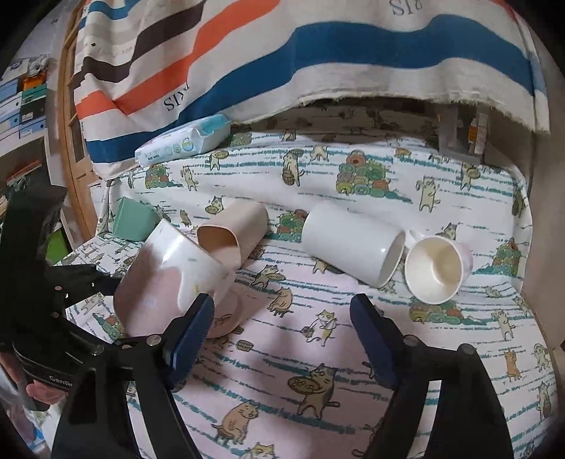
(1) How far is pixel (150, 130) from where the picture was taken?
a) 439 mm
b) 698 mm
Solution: a
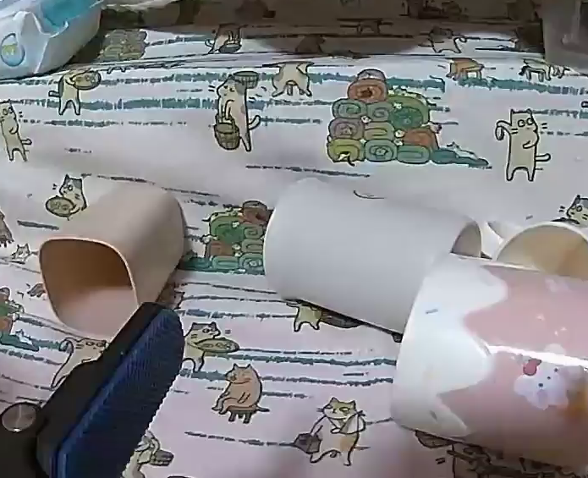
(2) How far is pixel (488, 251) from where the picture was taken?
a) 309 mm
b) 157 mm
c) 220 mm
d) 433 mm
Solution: a
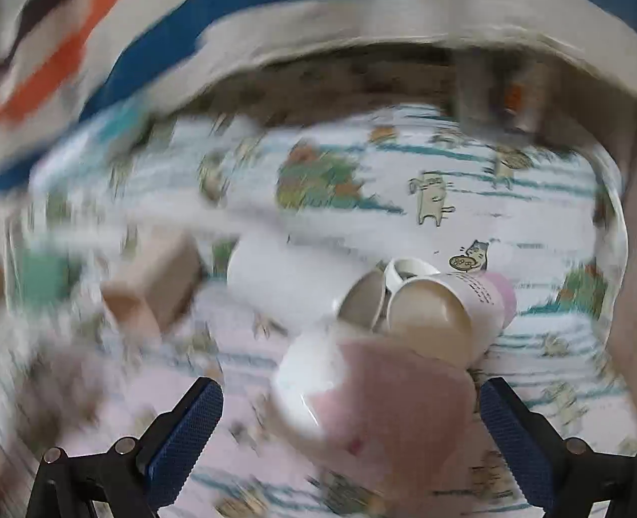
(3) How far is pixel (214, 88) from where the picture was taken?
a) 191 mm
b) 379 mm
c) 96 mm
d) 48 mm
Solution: b
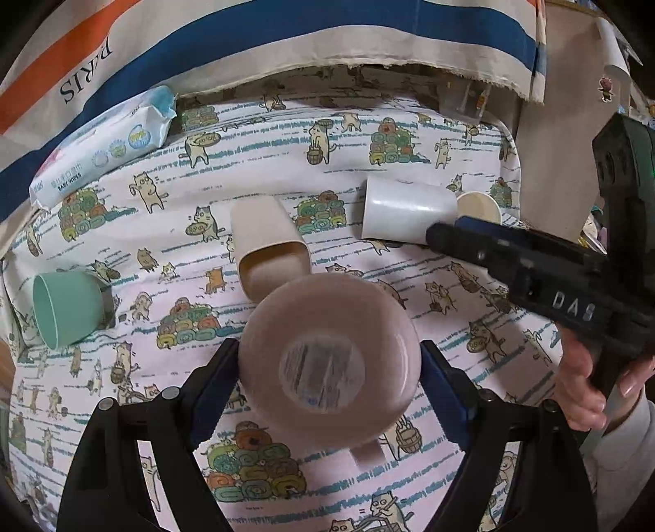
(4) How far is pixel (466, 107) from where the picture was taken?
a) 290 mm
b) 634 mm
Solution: a
